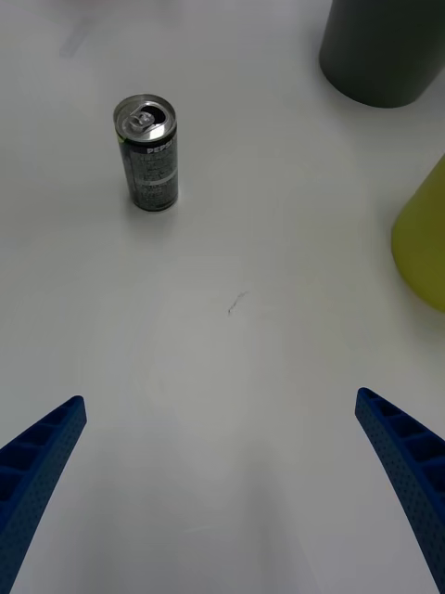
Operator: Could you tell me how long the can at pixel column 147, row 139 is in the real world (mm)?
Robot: 107
